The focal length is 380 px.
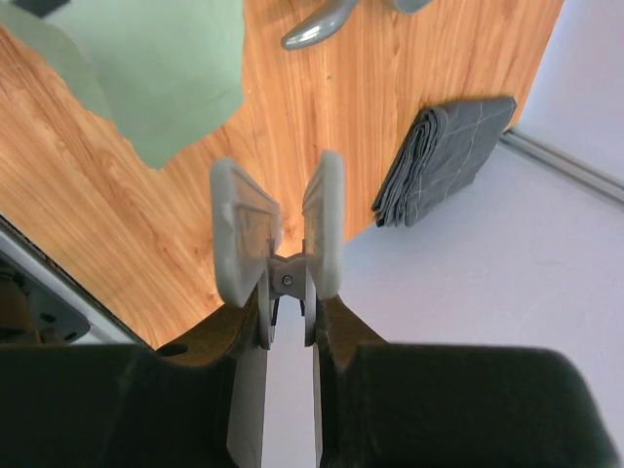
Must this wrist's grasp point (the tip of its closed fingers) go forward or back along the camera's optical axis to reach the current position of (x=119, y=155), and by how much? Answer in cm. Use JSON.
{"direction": "forward", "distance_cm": 12.6}

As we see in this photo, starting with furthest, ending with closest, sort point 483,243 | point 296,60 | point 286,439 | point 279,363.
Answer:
point 483,243, point 279,363, point 286,439, point 296,60

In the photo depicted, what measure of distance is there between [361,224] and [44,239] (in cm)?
39.4

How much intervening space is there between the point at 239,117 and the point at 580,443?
322mm

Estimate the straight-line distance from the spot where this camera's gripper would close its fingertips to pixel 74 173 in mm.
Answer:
204

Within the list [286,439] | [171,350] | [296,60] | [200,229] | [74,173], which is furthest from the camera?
[286,439]

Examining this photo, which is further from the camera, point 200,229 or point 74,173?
point 200,229

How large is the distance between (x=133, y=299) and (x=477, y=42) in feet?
1.622

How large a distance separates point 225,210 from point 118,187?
0.242 metres

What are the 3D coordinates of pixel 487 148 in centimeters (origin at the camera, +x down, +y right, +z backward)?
(-13.6, 29.1, -61.7)

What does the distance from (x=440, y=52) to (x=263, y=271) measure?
41.4 centimetres

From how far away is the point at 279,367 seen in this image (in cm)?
50.6

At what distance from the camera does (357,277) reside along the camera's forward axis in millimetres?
586

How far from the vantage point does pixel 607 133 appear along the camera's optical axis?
601 mm

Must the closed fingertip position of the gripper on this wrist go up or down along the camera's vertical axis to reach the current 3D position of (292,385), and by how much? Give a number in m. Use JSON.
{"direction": "down", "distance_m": 0.180}

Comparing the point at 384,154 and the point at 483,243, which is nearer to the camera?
the point at 384,154

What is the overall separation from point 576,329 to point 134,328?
0.558m

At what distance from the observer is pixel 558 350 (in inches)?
19.41

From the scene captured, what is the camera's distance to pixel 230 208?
0.285 feet

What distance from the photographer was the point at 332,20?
26.2 cm

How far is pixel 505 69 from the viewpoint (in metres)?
0.550

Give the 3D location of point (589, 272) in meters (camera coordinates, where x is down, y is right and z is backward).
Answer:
(0.061, 0.416, -0.557)

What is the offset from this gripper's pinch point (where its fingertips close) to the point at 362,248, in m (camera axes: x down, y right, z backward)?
(0.008, 0.092, -0.469)

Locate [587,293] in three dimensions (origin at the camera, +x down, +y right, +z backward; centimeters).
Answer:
(8.9, 39.8, -53.7)

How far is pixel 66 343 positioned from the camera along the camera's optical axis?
0.338 m

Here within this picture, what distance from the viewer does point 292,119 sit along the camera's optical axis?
0.358m
